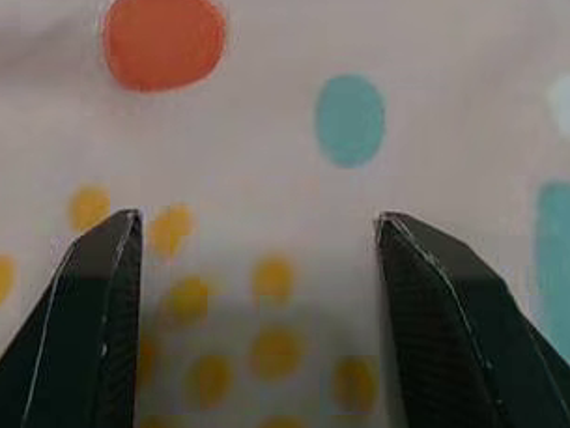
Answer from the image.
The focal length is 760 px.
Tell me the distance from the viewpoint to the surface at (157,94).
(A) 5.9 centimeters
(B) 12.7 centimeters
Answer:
(B)
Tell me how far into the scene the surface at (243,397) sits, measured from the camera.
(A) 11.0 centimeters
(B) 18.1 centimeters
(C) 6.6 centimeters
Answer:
(A)
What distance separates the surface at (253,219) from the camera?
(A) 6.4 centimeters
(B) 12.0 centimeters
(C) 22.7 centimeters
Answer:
(B)
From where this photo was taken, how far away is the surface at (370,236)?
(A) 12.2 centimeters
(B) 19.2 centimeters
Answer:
(A)
